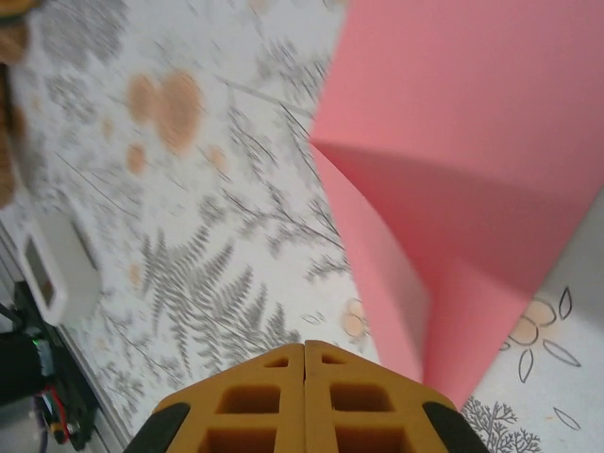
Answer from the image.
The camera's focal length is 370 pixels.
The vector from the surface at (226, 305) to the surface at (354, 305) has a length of 8 cm.
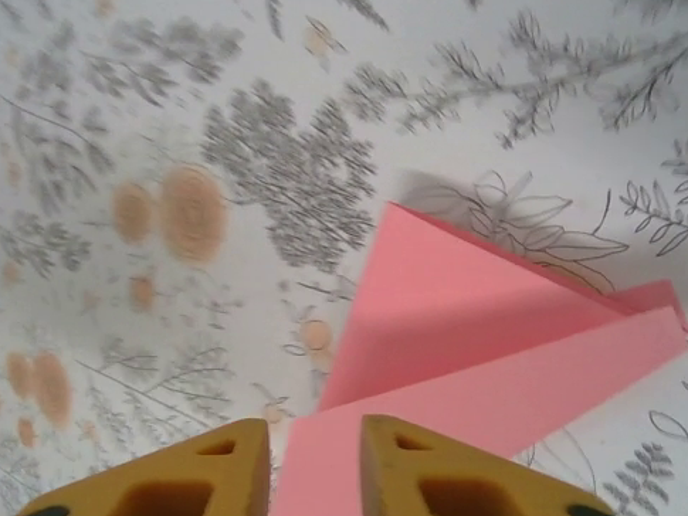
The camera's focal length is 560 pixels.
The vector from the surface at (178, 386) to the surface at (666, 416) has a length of 19 cm.
